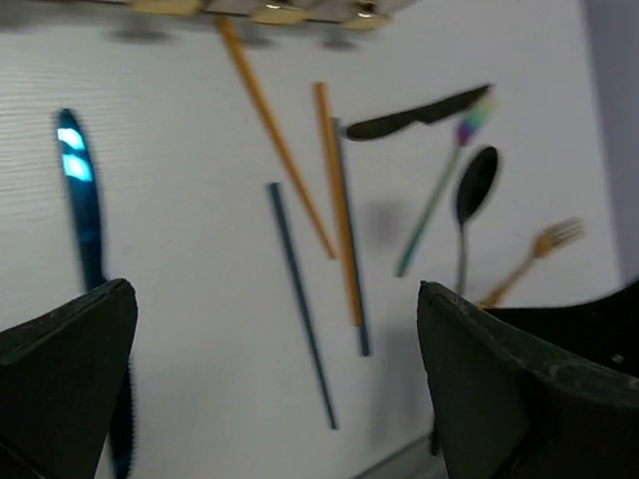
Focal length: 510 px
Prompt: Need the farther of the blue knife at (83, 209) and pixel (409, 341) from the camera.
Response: Pixel (409, 341), it's more distant.

